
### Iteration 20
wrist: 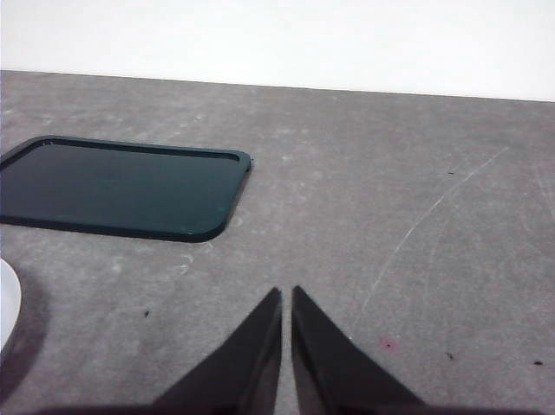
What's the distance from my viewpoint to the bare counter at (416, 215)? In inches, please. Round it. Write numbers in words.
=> fourteen inches
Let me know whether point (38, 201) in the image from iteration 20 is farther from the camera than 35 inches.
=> no

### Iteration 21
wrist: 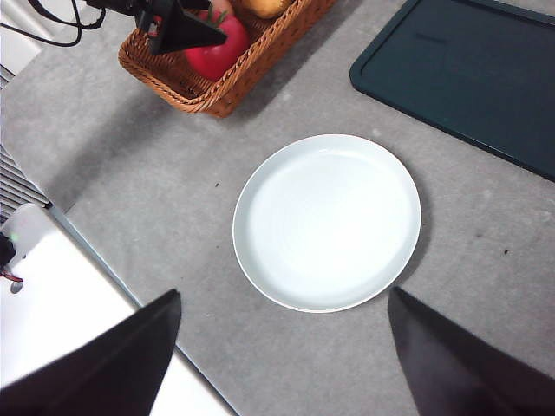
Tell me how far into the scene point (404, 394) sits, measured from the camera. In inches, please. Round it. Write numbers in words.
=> twelve inches
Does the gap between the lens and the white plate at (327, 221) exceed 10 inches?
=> yes

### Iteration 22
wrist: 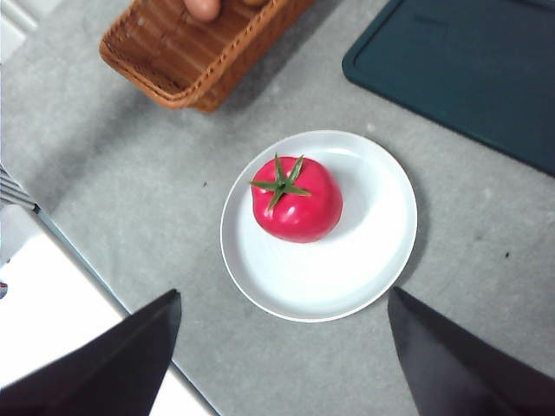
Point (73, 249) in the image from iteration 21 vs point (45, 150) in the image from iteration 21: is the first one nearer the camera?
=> yes
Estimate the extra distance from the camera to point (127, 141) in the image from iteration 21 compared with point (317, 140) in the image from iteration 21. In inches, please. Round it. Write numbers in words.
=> five inches
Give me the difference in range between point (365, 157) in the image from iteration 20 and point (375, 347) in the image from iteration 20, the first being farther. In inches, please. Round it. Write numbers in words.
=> nine inches
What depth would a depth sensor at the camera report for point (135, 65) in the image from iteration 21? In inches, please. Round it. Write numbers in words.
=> nineteen inches
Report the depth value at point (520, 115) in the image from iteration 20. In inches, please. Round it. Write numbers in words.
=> twenty-three inches
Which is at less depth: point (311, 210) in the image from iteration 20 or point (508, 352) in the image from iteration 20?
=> point (508, 352) in the image from iteration 20
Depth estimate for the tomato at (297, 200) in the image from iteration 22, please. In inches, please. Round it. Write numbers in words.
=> thirteen inches
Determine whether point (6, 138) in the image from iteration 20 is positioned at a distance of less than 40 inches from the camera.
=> yes
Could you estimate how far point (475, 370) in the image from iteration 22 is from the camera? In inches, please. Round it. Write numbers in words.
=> three inches
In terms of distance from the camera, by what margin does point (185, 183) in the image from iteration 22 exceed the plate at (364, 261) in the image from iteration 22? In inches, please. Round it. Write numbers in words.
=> four inches
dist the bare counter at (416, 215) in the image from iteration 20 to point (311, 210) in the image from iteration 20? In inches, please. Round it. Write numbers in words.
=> four inches
